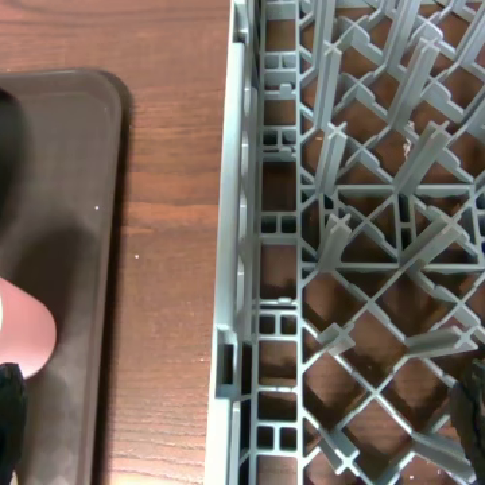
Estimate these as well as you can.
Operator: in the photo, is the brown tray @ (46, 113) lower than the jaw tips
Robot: no
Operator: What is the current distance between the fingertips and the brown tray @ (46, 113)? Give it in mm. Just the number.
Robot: 337
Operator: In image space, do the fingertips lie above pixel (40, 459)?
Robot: yes
